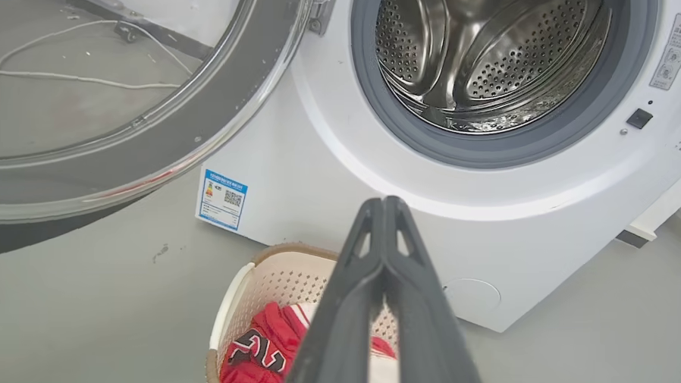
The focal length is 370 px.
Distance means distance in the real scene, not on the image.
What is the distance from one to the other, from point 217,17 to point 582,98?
0.42 meters

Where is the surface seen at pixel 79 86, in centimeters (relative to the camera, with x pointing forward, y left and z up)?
(29.1, 18.9, 7.6)

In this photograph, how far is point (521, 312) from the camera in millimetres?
643

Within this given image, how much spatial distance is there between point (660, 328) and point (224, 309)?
111.2 cm

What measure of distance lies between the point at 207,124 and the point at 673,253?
5.373ft

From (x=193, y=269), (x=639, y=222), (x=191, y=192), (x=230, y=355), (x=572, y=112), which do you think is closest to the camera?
(x=572, y=112)

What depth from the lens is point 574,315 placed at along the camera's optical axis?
829mm

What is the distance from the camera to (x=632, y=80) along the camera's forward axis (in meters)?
0.39

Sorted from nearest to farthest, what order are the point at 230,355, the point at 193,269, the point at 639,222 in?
1. the point at 230,355
2. the point at 193,269
3. the point at 639,222

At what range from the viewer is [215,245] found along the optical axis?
2.255 ft

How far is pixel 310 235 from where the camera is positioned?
63.7cm

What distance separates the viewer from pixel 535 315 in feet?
2.59

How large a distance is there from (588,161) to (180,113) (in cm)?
48.6

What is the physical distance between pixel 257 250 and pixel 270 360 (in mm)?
219

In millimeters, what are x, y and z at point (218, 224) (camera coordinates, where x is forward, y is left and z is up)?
(678, 208, -56)

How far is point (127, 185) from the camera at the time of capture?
287 mm

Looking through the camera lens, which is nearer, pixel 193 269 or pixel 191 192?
pixel 193 269

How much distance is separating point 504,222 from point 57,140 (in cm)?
51.4

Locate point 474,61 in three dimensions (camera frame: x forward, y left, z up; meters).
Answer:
(0.789, -0.293, 0.287)

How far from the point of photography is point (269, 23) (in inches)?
12.69

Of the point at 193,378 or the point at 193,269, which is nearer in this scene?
the point at 193,378

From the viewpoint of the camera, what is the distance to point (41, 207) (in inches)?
9.54

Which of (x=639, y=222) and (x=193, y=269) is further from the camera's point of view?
(x=639, y=222)
